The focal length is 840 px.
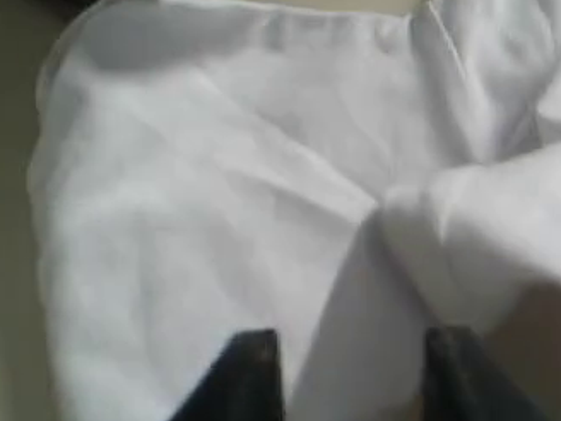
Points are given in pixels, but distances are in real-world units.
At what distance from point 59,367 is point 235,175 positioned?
0.212 ft

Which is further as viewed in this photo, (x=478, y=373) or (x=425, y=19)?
(x=425, y=19)

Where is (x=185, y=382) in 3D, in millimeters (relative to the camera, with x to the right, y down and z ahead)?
(-23, 41, 208)

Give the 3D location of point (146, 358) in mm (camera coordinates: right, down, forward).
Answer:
(-32, 36, 211)

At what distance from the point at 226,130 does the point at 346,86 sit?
0.119 ft

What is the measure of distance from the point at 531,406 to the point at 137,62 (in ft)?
0.548

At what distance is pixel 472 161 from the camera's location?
8.96 inches

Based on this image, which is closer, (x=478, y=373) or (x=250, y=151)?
(x=478, y=373)

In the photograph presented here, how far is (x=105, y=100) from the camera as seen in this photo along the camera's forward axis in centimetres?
23.3

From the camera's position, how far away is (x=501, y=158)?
0.232 metres

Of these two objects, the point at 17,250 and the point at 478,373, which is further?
the point at 17,250

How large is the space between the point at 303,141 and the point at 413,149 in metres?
0.031

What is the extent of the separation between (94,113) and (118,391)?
0.246 ft

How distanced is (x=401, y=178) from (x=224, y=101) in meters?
0.053

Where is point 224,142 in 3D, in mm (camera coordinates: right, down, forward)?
(-15, -18, 230)

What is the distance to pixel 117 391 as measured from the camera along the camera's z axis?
20.6cm

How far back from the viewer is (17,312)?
22.2 centimetres

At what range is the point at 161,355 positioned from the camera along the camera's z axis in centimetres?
21.1

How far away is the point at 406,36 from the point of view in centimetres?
24.1

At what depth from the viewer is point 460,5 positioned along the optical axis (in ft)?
0.803

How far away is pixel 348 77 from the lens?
236mm
